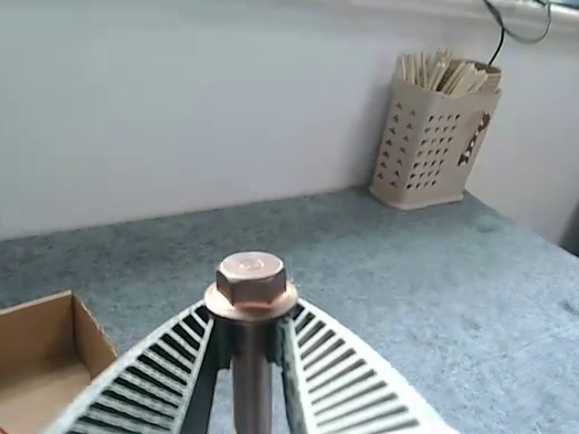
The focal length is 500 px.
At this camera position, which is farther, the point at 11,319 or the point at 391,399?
the point at 11,319

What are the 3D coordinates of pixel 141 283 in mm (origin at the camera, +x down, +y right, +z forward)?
(59, -132, 439)

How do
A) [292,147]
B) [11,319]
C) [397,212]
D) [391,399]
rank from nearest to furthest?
[391,399], [11,319], [292,147], [397,212]

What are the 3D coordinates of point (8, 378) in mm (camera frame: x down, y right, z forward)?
(108, -188, 325)

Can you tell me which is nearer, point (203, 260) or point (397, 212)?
point (203, 260)

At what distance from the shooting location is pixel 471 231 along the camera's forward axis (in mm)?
667

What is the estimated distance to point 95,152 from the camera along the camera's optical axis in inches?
18.54

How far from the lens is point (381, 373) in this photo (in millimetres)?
97

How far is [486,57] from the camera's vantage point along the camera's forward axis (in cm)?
74.1

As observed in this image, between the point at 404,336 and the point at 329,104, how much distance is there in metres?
0.299

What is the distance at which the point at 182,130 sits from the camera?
0.514 meters

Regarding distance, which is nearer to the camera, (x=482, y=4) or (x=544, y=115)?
(x=482, y=4)

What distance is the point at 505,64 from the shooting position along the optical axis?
28.91 inches

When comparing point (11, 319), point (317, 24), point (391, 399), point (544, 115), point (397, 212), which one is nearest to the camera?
point (391, 399)

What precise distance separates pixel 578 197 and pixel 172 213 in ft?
3.089

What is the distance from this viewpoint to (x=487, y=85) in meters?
0.637

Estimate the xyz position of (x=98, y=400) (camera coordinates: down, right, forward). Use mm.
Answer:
(33, -34, 88)

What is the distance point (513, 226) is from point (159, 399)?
0.695 meters

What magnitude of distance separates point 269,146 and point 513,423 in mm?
371

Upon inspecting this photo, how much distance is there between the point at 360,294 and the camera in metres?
0.491

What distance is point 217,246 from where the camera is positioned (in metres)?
0.516

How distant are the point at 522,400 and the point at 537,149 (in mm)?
624

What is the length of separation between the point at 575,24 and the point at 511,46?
145mm
